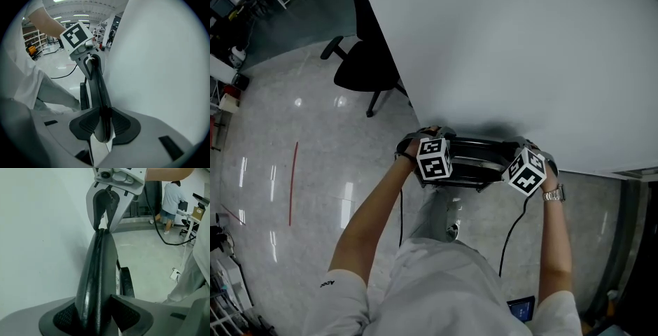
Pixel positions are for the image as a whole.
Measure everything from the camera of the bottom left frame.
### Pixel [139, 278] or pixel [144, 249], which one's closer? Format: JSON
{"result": "pixel [139, 278]"}

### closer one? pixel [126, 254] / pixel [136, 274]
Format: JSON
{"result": "pixel [136, 274]"}

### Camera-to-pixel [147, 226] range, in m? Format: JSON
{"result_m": 1.94}

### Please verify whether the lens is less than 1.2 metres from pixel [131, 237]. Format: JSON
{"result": false}

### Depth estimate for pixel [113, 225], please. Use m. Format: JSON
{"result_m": 0.16}

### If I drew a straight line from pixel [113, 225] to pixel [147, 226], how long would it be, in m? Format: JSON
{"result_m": 2.27}

